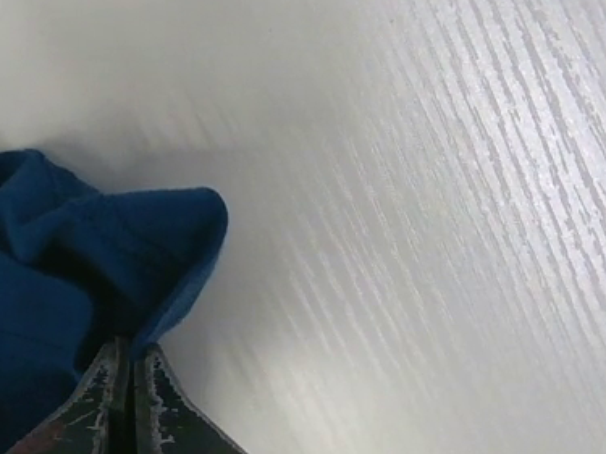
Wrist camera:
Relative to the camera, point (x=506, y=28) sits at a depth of 16.2 centimeters.
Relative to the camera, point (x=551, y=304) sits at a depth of 17.5 centimeters.
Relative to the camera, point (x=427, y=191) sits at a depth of 17.0 centimeters.
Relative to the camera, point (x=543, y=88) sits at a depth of 16.4 centimeters.
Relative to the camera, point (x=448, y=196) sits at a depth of 17.1 centimeters.
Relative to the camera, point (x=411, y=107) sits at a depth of 16.7 centimeters.
